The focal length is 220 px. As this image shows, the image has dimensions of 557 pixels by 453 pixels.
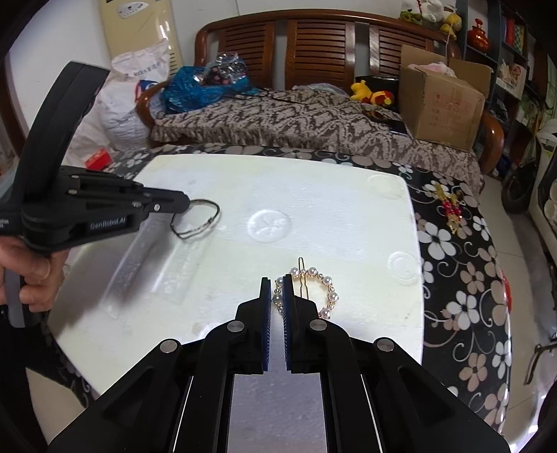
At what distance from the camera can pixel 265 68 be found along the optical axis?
1.035 m

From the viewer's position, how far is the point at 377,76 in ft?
2.806

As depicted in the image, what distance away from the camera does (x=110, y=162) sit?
52.1cm

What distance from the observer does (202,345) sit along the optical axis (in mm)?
66

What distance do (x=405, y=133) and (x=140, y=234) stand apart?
2.838ft

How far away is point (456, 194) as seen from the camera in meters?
0.321

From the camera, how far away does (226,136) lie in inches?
31.72

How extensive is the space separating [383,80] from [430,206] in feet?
3.113

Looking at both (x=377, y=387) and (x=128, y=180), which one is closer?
(x=377, y=387)

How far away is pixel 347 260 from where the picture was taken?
151 mm

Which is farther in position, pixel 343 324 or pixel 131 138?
pixel 131 138

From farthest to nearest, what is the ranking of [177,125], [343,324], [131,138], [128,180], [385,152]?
1. [131,138]
2. [177,125]
3. [385,152]
4. [128,180]
5. [343,324]

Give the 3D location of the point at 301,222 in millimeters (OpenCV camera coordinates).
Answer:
(19, -3, 176)

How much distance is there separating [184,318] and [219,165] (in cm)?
17.5

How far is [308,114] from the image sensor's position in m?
0.787

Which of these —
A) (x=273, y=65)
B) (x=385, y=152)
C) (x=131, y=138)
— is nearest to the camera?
(x=385, y=152)

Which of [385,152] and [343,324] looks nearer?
[343,324]

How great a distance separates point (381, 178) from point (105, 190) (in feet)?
0.883

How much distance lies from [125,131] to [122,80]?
0.338m

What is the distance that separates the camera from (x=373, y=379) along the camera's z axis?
0.054 meters

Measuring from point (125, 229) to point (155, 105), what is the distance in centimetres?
116.4

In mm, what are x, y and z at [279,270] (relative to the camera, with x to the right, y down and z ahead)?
(1, 31, 150)

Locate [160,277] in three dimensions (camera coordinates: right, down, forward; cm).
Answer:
(-9.5, 4.1, 15.2)
